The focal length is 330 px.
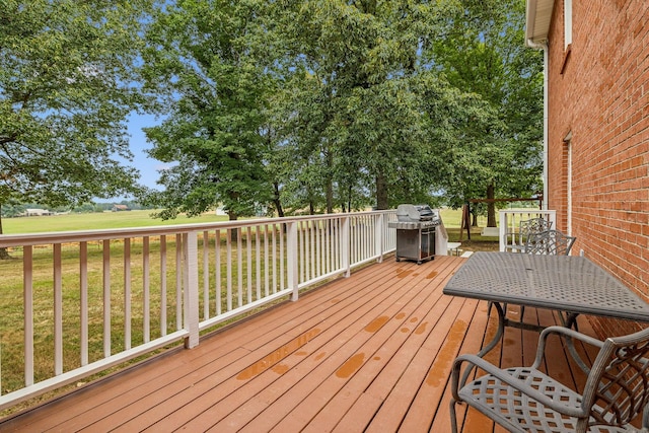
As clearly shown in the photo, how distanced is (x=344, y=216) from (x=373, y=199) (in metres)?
8.69

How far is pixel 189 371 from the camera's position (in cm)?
232

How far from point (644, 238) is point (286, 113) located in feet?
28.4

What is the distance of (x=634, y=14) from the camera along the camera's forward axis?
194 cm

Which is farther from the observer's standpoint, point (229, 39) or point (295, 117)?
point (229, 39)

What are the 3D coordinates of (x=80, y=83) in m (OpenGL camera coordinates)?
(-8.39, 4.57, -11.28)

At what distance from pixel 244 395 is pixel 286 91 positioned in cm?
883

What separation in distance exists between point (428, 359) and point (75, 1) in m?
16.7

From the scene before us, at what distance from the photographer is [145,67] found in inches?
519

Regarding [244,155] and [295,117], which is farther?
[244,155]

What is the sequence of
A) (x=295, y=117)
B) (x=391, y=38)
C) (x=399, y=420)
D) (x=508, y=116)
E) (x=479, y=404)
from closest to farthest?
1. (x=479, y=404)
2. (x=399, y=420)
3. (x=391, y=38)
4. (x=295, y=117)
5. (x=508, y=116)

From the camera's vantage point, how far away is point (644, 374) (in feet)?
3.26

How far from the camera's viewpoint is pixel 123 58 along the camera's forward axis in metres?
12.6

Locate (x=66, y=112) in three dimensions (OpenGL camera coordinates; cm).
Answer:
(-904, 366, -1148)

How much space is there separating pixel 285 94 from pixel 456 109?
4.77 meters

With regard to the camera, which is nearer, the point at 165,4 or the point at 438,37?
the point at 438,37

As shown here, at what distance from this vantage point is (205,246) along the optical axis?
2949mm

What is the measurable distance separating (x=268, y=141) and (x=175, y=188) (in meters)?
4.69

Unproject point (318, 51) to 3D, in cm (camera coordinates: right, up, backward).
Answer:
(-15, 438, -868)

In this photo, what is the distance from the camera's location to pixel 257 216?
49.3 ft

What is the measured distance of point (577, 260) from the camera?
2807 mm

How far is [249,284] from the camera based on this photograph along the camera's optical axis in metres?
3.25

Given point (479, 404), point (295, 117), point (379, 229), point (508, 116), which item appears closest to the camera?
point (479, 404)
